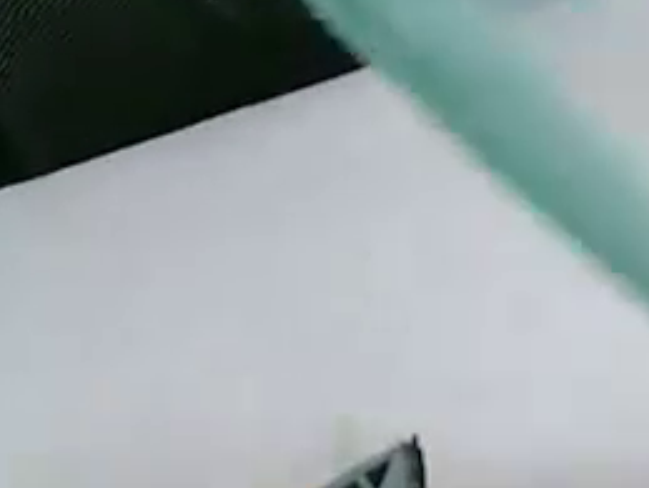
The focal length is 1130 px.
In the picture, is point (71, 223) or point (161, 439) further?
point (71, 223)

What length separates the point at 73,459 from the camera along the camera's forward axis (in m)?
0.36

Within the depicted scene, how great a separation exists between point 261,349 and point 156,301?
0.05 meters

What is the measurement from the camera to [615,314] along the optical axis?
1.118 feet

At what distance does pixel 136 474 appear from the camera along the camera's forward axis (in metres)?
0.35

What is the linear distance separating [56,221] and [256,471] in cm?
17.8

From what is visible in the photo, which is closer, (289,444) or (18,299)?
(289,444)

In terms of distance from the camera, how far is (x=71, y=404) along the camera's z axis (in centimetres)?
38.0

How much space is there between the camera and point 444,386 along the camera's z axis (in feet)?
1.11

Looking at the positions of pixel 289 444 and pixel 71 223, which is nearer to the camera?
pixel 289 444

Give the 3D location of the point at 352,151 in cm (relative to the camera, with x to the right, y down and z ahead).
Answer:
(1.1, -3.7, 45.2)

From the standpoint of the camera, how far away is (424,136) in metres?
0.45

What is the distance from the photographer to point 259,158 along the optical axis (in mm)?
467

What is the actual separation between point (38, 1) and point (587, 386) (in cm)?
46.5

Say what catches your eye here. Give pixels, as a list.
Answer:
- clear pouch (517, 126)

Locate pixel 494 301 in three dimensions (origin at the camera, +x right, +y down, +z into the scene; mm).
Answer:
(55, 19, 361)

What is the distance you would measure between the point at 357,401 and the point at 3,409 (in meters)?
0.12

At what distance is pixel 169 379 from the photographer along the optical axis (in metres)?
0.38
